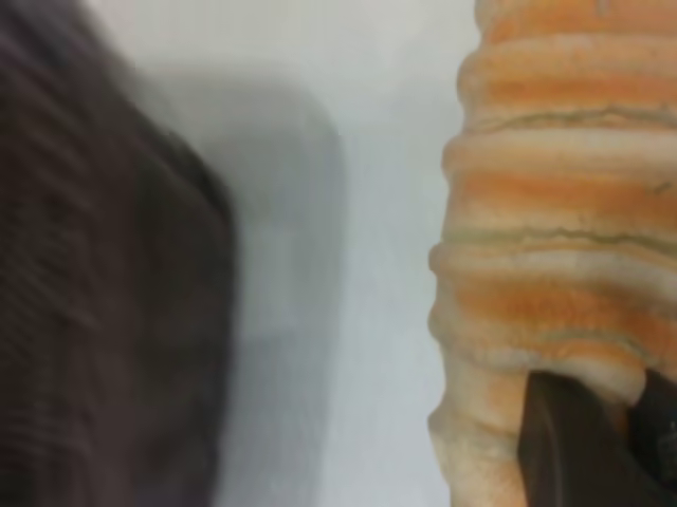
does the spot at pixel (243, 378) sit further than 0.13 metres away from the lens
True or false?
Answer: true
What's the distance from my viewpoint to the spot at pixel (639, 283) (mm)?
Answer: about 96 millimetres
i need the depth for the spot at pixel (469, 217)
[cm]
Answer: about 11.1 centimetres
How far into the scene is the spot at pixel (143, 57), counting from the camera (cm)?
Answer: about 23.4 centimetres
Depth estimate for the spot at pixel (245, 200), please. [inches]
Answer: about 8.7 inches
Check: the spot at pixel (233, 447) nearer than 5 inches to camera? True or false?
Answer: false
